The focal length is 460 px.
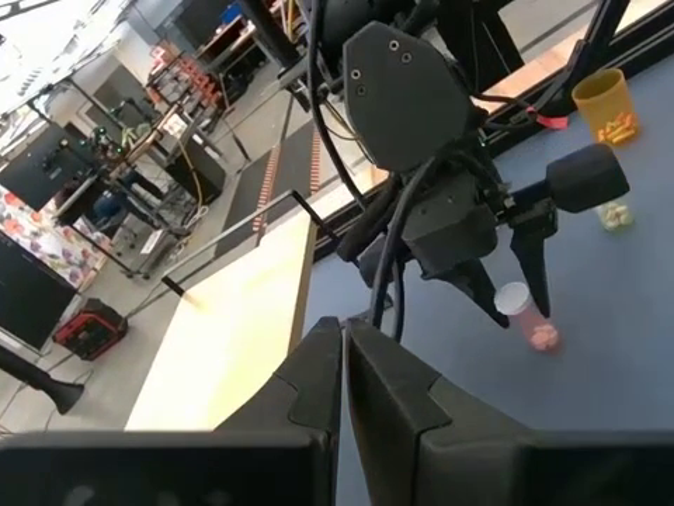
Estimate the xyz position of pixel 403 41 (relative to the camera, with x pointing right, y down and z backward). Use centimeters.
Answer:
(3.3, -10.7, -23.3)

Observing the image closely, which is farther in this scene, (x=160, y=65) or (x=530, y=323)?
(x=160, y=65)

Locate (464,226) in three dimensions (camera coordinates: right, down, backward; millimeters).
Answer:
(73, -15, -269)

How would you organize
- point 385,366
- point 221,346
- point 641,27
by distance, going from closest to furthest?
point 385,366, point 221,346, point 641,27

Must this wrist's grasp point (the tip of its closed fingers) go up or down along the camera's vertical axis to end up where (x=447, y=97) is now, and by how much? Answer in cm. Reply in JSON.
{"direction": "up", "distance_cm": 9.9}

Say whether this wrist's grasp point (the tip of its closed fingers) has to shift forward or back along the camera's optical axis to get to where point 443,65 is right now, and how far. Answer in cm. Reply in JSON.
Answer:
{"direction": "forward", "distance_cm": 12.3}

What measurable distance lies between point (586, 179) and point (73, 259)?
4659mm

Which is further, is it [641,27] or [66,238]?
[66,238]

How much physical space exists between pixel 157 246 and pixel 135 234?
1.272 ft

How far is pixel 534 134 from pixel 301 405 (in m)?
0.579

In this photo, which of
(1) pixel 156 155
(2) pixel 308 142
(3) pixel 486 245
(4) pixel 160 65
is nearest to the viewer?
(3) pixel 486 245

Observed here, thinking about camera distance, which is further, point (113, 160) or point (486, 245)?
point (113, 160)

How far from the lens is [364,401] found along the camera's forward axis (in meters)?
0.084

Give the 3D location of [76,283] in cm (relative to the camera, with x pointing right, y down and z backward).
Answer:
(-243.4, 28.1, -404.6)

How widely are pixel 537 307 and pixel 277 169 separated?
3.290m

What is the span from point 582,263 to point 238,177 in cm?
380.1

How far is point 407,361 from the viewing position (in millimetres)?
80

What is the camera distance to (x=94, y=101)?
13.424ft

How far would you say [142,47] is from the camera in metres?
4.438

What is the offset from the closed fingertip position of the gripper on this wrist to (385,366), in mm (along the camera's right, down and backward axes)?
(7, -1, 32)

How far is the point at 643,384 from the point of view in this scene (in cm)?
31.2

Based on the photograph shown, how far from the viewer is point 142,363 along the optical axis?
9.162 feet

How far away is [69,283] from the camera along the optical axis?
157.17 inches

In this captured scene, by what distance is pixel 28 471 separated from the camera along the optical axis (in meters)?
0.032

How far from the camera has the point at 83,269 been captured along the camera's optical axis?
13.629 feet

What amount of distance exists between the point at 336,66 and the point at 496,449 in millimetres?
311

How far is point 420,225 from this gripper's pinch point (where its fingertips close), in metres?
0.184
